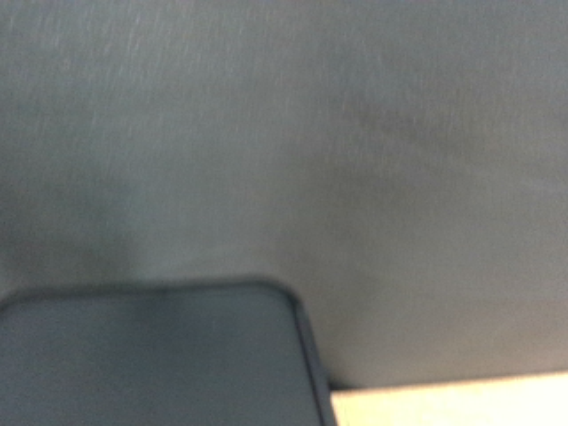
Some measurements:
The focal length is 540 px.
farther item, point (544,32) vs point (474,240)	point (474,240)
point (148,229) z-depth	12.8 inches
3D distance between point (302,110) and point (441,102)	2.7 inches
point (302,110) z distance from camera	11.1 inches
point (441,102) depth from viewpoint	10.5 inches
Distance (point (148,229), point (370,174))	5.3 inches
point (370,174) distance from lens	12.4 inches
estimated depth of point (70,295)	7.9 inches
